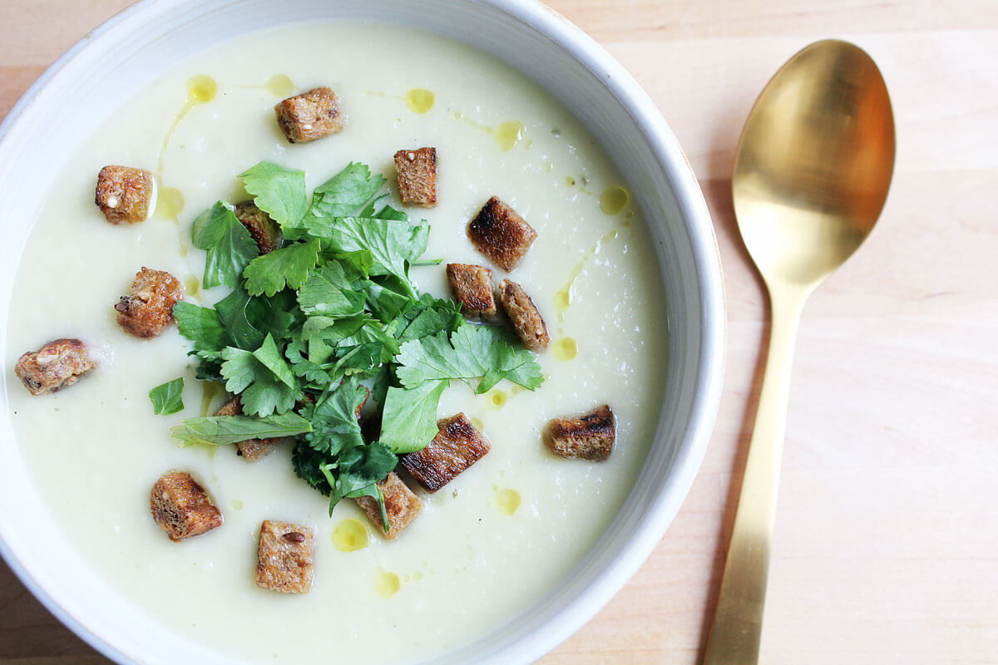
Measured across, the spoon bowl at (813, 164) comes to 1.6 in.
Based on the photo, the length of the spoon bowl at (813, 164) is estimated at 2.6 in.
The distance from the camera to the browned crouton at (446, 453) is 10.6 in.
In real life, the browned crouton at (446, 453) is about 0.7 in long.
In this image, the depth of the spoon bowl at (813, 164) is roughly 11.8 in.
